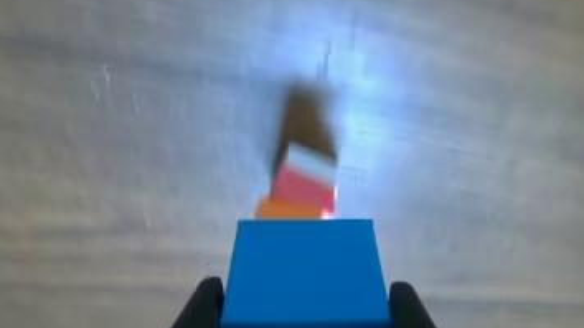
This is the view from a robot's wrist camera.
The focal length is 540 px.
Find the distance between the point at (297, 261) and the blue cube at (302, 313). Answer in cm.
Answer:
1.2 centimeters
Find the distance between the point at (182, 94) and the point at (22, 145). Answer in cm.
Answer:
8.7 centimeters
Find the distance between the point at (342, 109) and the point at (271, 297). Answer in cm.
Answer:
17.7 centimeters
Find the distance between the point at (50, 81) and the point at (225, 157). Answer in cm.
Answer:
8.9 centimeters
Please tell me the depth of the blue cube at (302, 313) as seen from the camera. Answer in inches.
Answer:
3.2 inches
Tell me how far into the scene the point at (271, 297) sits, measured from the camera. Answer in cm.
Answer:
8.4 centimeters
